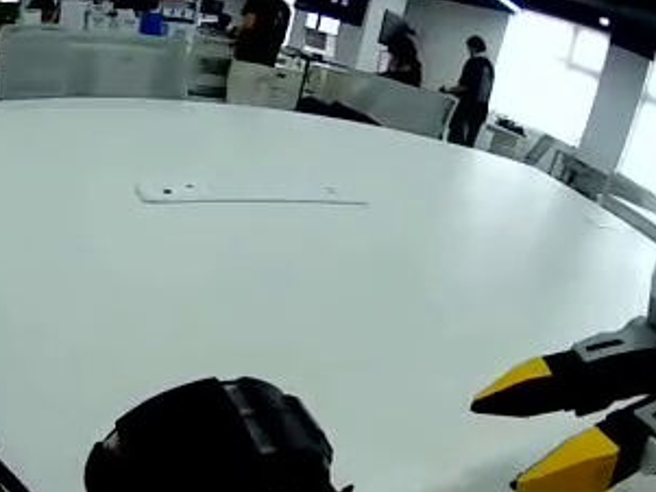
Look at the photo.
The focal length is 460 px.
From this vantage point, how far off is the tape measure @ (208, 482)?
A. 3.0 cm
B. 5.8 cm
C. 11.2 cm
C.

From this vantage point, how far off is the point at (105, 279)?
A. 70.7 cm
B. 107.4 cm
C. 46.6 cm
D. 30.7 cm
D.

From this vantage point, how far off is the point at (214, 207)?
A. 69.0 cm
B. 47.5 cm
B.

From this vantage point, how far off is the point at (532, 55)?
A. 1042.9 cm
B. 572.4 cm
B.

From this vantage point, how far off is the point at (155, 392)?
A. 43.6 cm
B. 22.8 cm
B.

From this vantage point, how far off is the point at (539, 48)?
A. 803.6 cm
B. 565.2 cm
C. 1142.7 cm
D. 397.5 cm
B.

